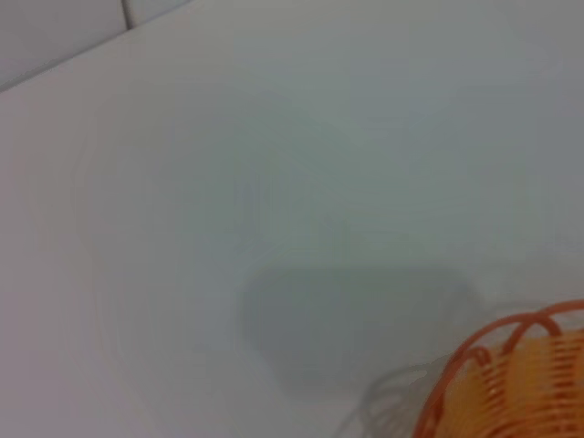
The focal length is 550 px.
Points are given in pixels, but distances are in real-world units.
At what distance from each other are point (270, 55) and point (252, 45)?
0.051 ft

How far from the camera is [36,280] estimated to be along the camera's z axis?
265 mm

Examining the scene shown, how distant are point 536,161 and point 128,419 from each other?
0.805 feet

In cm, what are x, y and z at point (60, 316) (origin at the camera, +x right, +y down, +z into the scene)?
(-10.2, 4.3, 25.4)

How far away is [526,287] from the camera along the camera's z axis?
26.4cm

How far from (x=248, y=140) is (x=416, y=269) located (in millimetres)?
118

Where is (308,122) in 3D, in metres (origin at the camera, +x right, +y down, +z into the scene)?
(0.013, -0.058, 0.324)

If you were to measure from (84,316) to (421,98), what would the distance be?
22.5cm

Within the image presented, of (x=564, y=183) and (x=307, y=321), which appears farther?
(x=564, y=183)

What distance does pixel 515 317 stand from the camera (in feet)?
0.834

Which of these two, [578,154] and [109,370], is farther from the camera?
[578,154]

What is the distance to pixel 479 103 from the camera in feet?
1.095

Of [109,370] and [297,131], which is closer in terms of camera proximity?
[109,370]

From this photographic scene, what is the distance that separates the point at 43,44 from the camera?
325 mm

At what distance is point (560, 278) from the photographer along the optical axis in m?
0.266

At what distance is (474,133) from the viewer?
1.050 ft

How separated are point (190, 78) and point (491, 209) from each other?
0.631 ft

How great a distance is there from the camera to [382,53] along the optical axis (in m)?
0.360

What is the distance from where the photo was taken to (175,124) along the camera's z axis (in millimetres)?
322

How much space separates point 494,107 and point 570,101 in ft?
0.154

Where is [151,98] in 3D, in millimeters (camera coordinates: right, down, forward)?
(-81, -74, 334)
